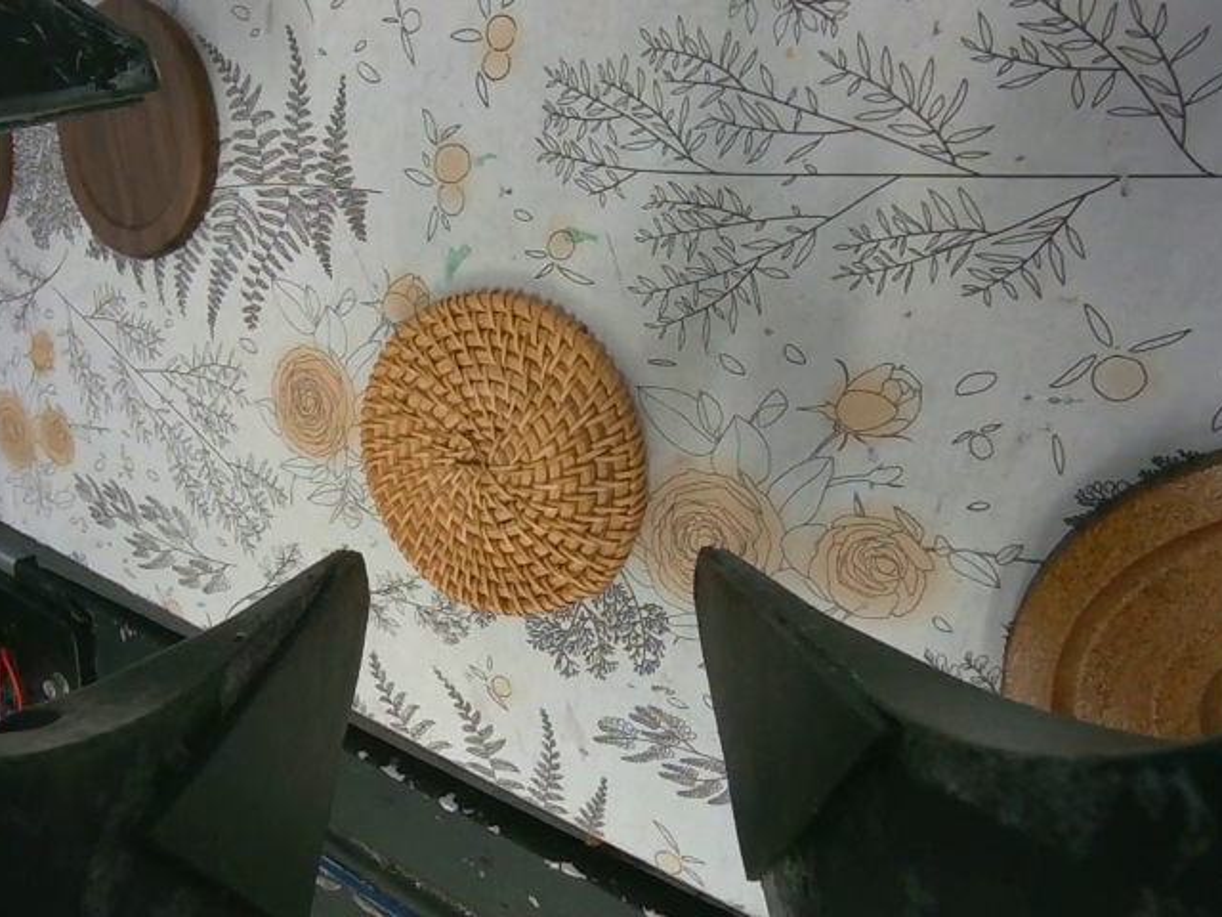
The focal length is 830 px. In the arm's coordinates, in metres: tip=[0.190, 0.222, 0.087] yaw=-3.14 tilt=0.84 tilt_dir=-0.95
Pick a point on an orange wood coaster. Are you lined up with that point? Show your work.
Orange wood coaster: at (1177, 619)
Spot straight below the gripper: (703, 477)
Offset right in the picture ≈ 0.102 m
Offset up in the picture ≈ -0.015 m
Picture right, in the arm's axes = (cos(yaw), sin(yaw)) = (cos(-3.14), sin(-3.14)) = (-1.000, -0.002)
Picture up, in the arm's axes = (-sin(yaw), cos(yaw)) = (0.002, -1.000)
Move = offset right × picture right + offset up × picture up = 0.102 × (-1.000, -0.002) + (-0.015) × (0.002, -1.000) = (-0.102, 0.015) m
Target = tip + move = (0.190, 0.222) + (-0.102, 0.015) = (0.088, 0.237) m
Length of the move = √((-0.102)² + 0.015²) = 0.103 m
Lined up (within 0.02 m)? 0.103 ≥ 0.02, so no
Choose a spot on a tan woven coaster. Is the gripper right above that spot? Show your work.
Tan woven coaster: at (501, 421)
Spot straight below the gripper: (703, 477)
Offset right in the picture ≈ -0.060 m
Offset up in the picture ≈ 0.010 m
Picture right, in the arm's axes = (cos(yaw), sin(yaw)) = (cos(-3.14), sin(-3.14)) = (-1.000, -0.002)
Picture up, in the arm's axes = (-sin(yaw), cos(yaw)) = (0.002, -1.000)
Move = offset right × picture right + offset up × picture up = -0.060 × (-1.000, -0.002) + 0.010 × (0.002, -1.000) = (0.060, -0.010) m
Target = tip + move = (0.190, 0.222) + (0.060, -0.010) = (0.250, 0.212) m
Length of the move = √(0.060² + (-0.010)²) = 0.061 m
Lined up (within 0.02 m)? 0.061 ≥ 0.02, so no
